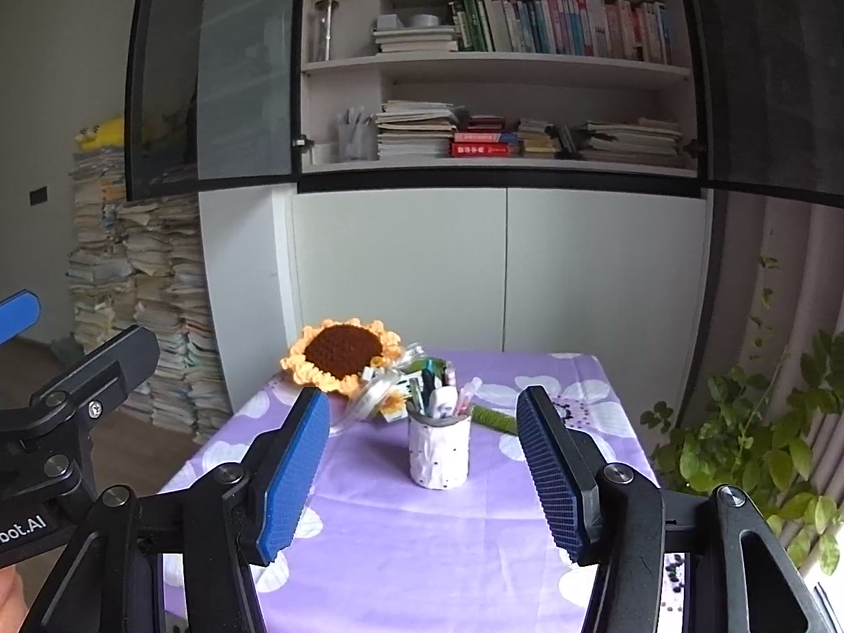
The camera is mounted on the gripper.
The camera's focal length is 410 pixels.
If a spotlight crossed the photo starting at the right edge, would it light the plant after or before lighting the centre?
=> Before
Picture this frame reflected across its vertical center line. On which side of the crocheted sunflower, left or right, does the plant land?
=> Left
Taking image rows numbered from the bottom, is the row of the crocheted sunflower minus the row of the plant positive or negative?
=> Positive
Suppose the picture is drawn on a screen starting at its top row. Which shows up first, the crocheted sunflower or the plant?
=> The crocheted sunflower
